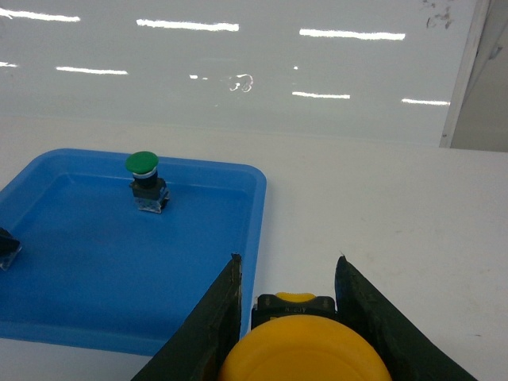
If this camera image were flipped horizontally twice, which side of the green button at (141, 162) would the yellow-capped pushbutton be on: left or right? right
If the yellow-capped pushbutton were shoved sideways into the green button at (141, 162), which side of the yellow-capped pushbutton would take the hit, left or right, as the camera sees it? left
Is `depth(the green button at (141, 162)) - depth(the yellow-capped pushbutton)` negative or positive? positive
